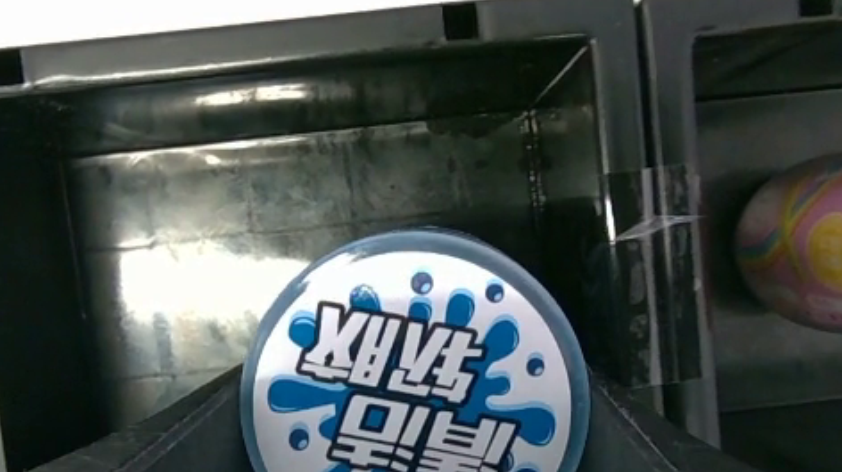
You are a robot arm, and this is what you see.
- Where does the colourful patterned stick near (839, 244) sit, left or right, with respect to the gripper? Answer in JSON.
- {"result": "right"}
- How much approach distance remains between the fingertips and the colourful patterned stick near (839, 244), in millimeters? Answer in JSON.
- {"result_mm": 37}
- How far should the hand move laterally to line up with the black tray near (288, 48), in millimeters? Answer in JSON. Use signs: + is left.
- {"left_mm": 25}
